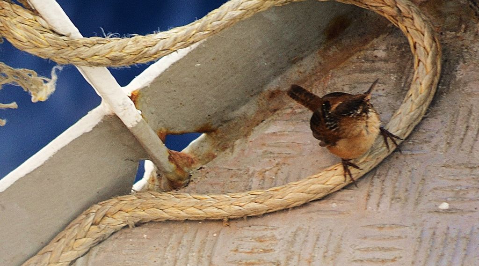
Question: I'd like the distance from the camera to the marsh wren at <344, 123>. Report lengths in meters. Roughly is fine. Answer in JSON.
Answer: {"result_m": 0.69}

